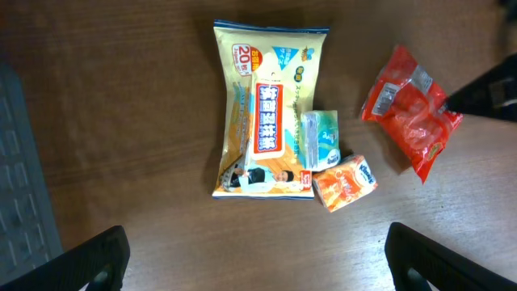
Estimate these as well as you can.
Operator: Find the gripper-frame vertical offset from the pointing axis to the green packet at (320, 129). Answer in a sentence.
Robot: The up/down move of the end effector in its own frame that lines it up with the green packet at (320, 129) is 0.050 m down.
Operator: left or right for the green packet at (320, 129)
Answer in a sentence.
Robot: It's right for the green packet at (320, 129).
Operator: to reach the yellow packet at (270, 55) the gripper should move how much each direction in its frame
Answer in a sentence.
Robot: I'd say 0.013 m right, 0.034 m up and 0.241 m forward.
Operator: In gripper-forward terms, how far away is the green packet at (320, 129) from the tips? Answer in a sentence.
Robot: I'd say 0.223 m.
